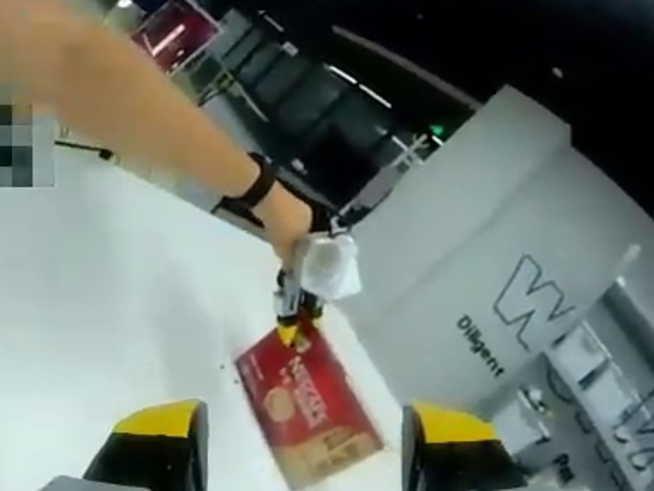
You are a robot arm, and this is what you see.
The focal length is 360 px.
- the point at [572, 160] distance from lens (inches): 91.9
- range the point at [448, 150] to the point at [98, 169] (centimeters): 256.9
